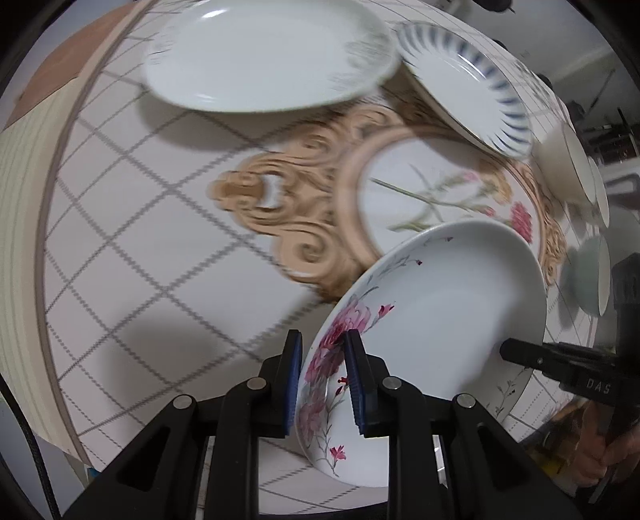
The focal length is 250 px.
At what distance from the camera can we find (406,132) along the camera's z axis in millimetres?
162

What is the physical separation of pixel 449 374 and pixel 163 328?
0.669 feet

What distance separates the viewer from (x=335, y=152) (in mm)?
152

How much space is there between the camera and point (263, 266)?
0.478 feet

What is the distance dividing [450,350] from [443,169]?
0.14 m

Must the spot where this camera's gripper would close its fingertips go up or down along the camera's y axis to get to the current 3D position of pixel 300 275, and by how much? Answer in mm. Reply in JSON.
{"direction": "up", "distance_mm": 32}

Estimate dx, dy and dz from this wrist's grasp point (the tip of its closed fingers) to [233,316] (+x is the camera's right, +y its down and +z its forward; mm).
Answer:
(-54, -7, 12)

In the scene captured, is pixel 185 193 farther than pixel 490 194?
No

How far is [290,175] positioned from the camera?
148mm

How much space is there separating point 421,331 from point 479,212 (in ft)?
0.40

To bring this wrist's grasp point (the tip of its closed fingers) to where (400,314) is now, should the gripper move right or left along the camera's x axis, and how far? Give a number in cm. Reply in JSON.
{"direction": "right", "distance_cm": 4.5}

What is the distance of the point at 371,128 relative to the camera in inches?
6.18

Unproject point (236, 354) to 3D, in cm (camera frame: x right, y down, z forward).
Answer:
(-5.4, 5.3, 14.3)

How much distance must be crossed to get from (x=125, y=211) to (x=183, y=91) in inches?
4.07

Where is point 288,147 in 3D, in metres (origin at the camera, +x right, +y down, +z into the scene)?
(-0.022, -0.084, 0.147)

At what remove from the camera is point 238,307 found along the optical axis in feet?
0.47

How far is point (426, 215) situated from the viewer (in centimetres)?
16.4

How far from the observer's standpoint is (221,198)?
0.461ft

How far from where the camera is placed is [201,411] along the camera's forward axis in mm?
63

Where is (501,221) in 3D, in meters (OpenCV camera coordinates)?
(0.168, -0.047, 0.179)

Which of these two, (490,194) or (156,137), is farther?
(490,194)

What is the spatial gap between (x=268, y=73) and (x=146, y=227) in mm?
148

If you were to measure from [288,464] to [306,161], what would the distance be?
22.5cm

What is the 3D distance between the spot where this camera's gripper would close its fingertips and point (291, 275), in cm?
4.1
